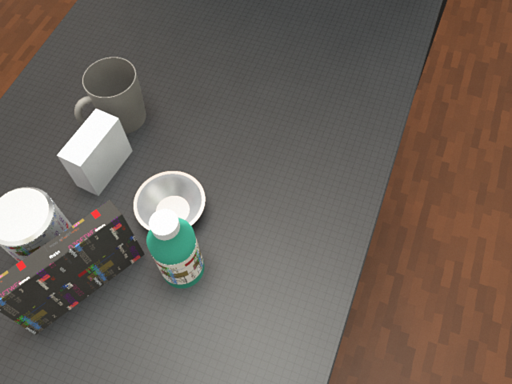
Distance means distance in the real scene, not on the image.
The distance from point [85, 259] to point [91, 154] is 15 centimeters.
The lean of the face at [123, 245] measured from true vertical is 0°.
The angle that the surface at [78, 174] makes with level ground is 90°.
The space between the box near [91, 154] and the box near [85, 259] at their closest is 9 centimeters.
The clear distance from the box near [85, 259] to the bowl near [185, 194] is 2 centimeters.
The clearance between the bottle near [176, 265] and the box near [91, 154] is 14 centimeters.
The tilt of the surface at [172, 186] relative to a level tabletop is 46°.
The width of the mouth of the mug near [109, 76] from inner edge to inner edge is 7 centimeters.
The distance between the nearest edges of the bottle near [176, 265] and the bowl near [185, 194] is 1 centimeter.
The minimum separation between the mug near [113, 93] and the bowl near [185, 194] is 10 centimeters.
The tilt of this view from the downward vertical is 30°.
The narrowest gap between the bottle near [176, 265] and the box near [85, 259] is 3 centimeters.
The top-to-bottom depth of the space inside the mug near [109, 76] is 9 centimeters.
